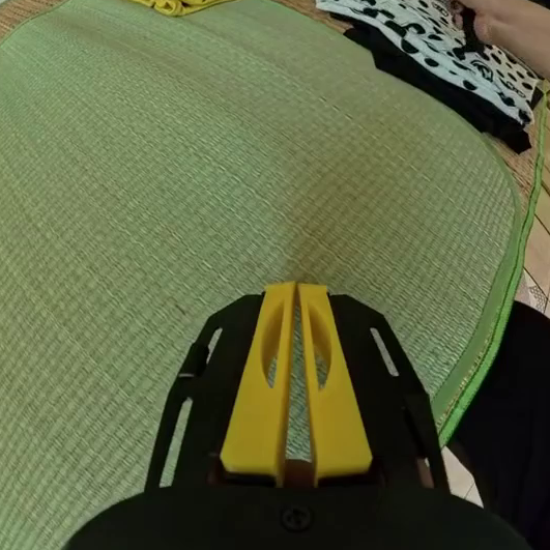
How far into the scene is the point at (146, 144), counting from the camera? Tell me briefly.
Close to 20.1 centimetres.

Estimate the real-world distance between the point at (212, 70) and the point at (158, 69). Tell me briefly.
Looks like 5.2 centimetres.

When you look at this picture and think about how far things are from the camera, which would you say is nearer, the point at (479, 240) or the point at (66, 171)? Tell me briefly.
Going with the point at (66, 171).

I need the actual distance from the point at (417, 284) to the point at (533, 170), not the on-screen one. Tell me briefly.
That's roughly 29.2 centimetres.

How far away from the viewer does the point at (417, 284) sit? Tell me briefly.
It's roughly 19.4 centimetres from the lens.

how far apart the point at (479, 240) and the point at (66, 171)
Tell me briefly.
I get 34.5 centimetres.

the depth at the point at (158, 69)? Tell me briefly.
About 22.7 centimetres.

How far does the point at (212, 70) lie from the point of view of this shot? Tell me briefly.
It's about 23.4 centimetres away.

